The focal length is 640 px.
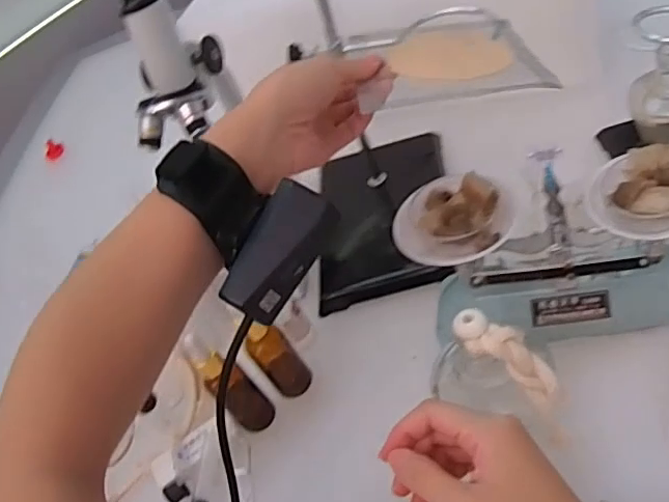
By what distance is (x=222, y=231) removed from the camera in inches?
12.56

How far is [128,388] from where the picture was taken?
28.7 cm

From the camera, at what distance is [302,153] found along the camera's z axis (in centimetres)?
35.4

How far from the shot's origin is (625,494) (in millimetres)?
331

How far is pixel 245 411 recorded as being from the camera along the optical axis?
1.524 ft

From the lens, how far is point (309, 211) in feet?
1.043

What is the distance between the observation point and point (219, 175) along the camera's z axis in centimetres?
31.3

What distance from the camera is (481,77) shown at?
14.93 inches

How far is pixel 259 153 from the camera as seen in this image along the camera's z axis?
333 millimetres
